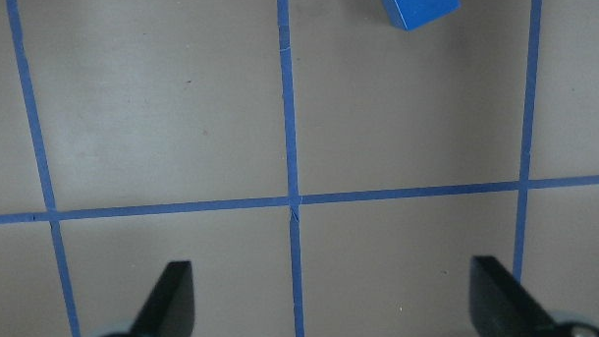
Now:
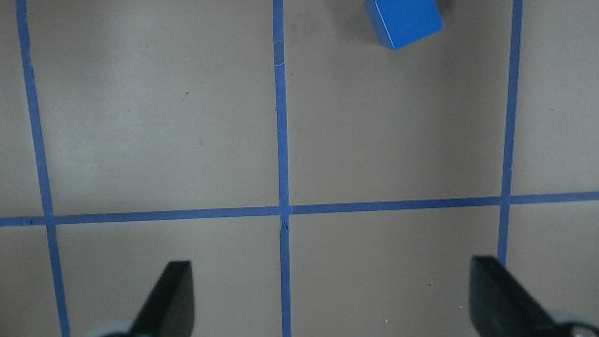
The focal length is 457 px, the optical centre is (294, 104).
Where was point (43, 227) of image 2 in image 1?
[47, 223]
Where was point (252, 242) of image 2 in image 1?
[262, 233]
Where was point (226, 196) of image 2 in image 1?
[233, 188]
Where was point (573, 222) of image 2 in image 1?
[595, 206]
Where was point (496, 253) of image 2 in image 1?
[514, 239]
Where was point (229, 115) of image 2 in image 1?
[233, 104]
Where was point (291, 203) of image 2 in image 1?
[300, 193]
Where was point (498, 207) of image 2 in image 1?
[516, 192]
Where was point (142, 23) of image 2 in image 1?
[139, 8]
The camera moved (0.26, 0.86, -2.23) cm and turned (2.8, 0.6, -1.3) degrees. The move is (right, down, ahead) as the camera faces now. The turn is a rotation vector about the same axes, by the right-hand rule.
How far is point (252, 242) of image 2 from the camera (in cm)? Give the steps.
In image 1: (262, 233)
Lens distortion: small
With the camera's turn undone = (262, 233) rotated by (-2.8, -0.6, 1.3) degrees = (253, 257)
Disparity in y = 257 − 242 = 15 px
Pixels from centre = 257 − 104 = 153 px
Depth = (focal length × move down − pixels from centre × move ahead) ÷ disparity = (457 × 0.86 − 153 × (-2.23)) ÷ 15 = (393.02 − (-341.19)) ÷ 15 = 734.21 ÷ 15 = 48.9 cm
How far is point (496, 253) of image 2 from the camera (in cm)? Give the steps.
In image 1: (514, 239)
Lens distortion: small
With the camera's turn undone = (514, 239) rotated by (-2.8, -0.6, 1.3) degrees = (508, 268)
Disparity in y = 268 − 253 = 15 px
Pixels from centre = 268 − 104 = 164 px
Depth = (focal length × move down − pixels from centre × move ahead) ÷ disparity = (457 × 0.86 − 164 × (-2.23)) ÷ 15 = (393.02 − (-365.72)) ÷ 15 = 758.74 ÷ 15 = 50.6 cm
